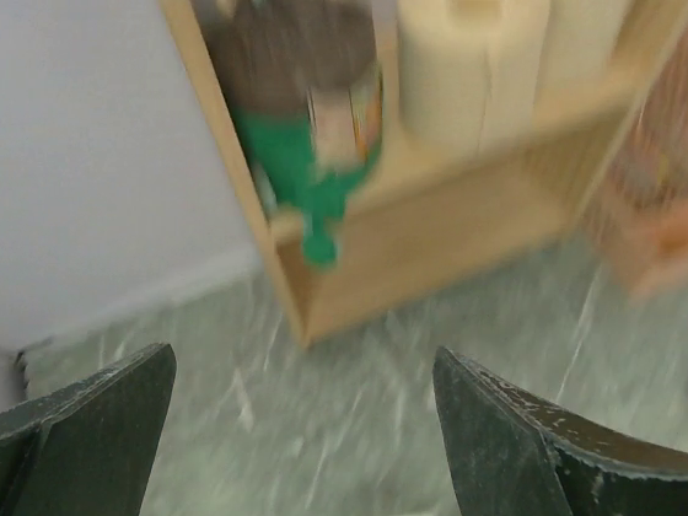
Tell me the along-axis distance from the gripper's tips to the green-and-brown roll at pixel (306, 98). Answer: About 21.1 cm
Which way is the green-and-brown roll at pixel (306, 98) from the gripper, left or right? Answer: Left
